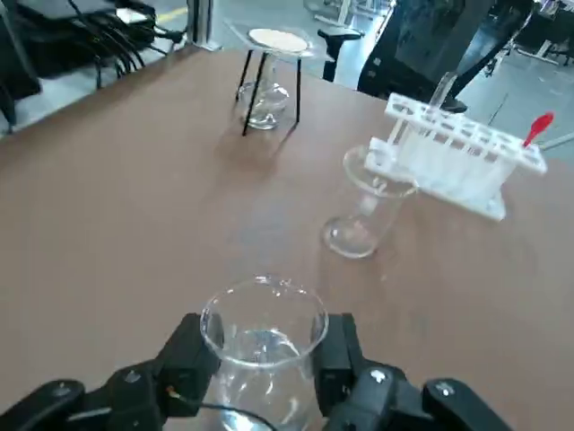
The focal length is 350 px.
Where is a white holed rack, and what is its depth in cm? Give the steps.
Position in the image: (459, 161)
Edge pixels: (441, 199), (472, 121)
Apparent span = √((472 − 441)² + (199 − 121)²) = 84 px
True span ≈ 11.7 cm
Depth = focal length × true span / apparent span = 350 × 11.7 / 84 = 48.7 cm
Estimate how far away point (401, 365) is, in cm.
30.8
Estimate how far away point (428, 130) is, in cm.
47.9
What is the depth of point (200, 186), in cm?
42.3
